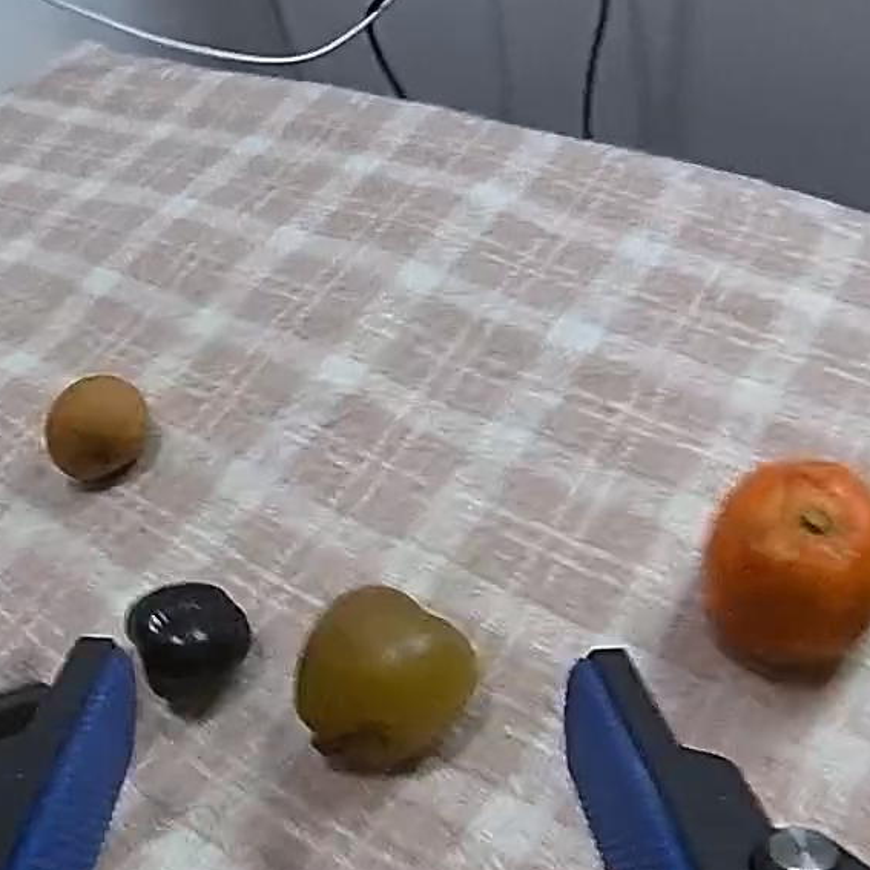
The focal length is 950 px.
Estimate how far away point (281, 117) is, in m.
0.33
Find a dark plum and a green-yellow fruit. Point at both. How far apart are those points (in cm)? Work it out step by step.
Dark plum: at (191, 642), depth ≈ 18.2 cm
Green-yellow fruit: at (382, 678), depth ≈ 16.0 cm
Offset in the image plane ≈ 3.7 cm
Depth offset = 18.2 − 16.0 = 2.2 cm
Straight-line distance = √(offset in the image plane² + depth offset²) = √(3.7² + 2.2²) = 4.3 cm
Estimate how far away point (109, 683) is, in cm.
10.8
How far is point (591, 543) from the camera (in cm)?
19.5
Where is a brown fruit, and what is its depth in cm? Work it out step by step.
Pixel: (95, 425)
Opposite edges: (57, 469), (137, 389)
Apparent size = √((137 − 57)² + (469 − 389)²) = 113 px
Actual size ≈ 2.9 cm
Depth = focal length × actual size / apparent size = 950 × 2.9 / 113 = 24.4 cm
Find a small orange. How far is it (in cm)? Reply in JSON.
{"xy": [798, 583], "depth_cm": 14.9}
